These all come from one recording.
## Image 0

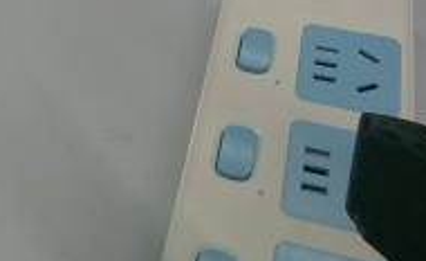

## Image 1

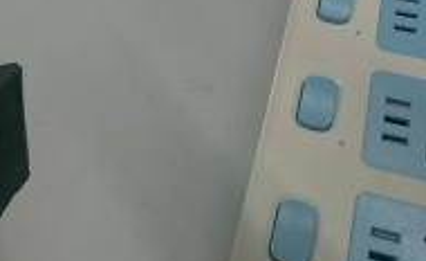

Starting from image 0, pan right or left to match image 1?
left

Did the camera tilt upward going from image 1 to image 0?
yes

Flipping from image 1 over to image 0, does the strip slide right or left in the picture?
left

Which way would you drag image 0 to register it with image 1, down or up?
up

